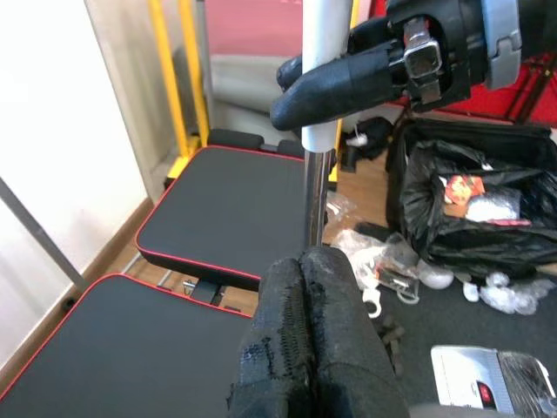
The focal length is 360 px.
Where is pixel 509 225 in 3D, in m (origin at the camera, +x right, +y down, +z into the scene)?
(0.616, 0.052, 0.978)

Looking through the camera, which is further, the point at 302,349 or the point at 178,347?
the point at 178,347

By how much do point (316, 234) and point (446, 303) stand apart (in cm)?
92.8

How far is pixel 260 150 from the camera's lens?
748 millimetres

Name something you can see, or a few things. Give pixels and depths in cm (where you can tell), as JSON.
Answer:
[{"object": "black bag", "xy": [470, 209], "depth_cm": 109.9}, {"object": "broom shaft", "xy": [316, 196]}]

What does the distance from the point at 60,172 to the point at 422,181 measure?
982mm

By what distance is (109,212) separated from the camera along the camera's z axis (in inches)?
41.61

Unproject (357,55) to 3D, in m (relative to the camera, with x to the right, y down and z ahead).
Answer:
(0.033, -0.072, 0.167)

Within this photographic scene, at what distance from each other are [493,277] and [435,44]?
101.2cm

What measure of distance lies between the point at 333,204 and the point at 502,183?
531mm

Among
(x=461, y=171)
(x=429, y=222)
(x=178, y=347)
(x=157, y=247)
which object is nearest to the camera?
(x=178, y=347)

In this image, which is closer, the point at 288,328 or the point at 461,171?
the point at 288,328

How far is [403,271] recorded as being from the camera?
104.5 centimetres

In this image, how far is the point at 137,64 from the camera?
3.836 ft

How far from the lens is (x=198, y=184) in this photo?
2.098ft

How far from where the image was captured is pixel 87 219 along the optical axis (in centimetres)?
97.3

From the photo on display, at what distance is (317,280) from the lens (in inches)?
3.17

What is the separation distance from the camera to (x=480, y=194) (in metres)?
1.12
